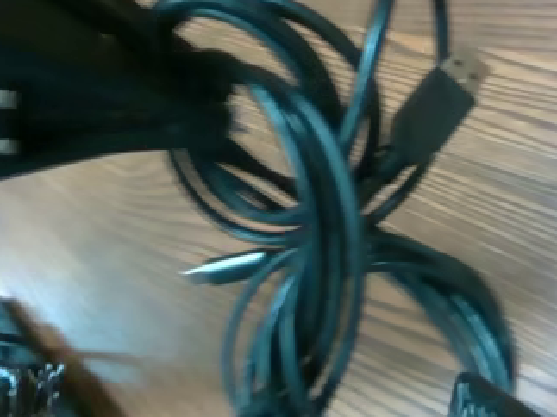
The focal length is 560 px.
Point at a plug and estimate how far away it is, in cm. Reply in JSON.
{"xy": [438, 104], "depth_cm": 15.5}
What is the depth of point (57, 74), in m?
0.13
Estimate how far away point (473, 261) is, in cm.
31.1
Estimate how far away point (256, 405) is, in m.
0.15
